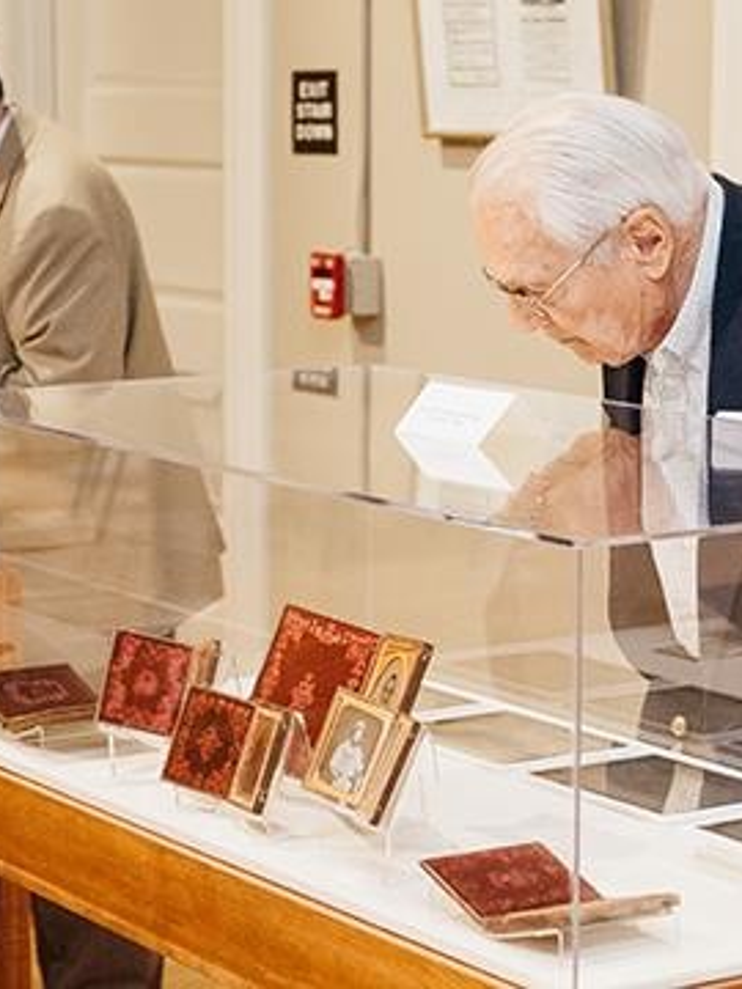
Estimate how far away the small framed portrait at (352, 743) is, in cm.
247.1
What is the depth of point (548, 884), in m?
2.188
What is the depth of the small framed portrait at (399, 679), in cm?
247.9
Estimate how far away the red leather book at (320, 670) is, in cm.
259.4
